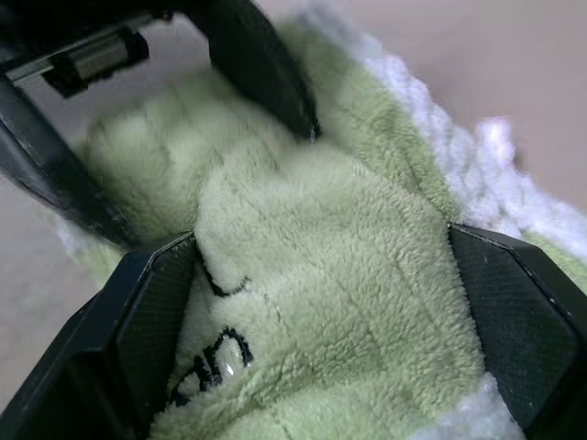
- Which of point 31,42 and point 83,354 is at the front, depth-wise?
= point 83,354
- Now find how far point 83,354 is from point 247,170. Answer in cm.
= 6.0
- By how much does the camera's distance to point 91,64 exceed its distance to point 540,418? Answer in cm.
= 5.3
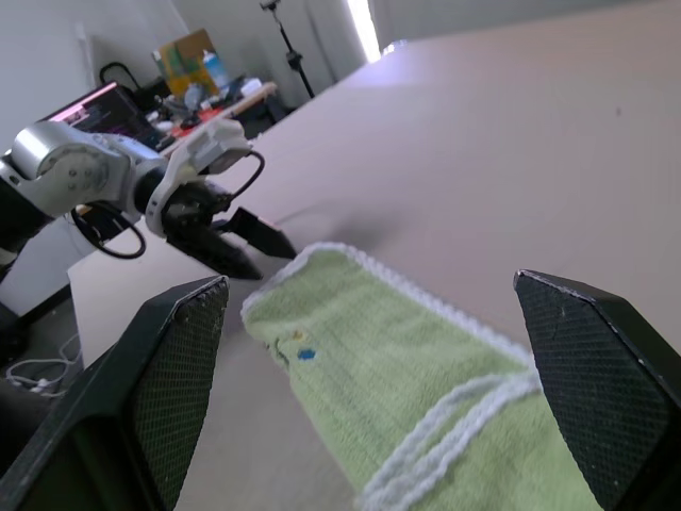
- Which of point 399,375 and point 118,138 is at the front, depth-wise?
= point 399,375
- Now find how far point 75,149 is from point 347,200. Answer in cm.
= 24.7
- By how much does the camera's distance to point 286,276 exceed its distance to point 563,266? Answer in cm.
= 9.9
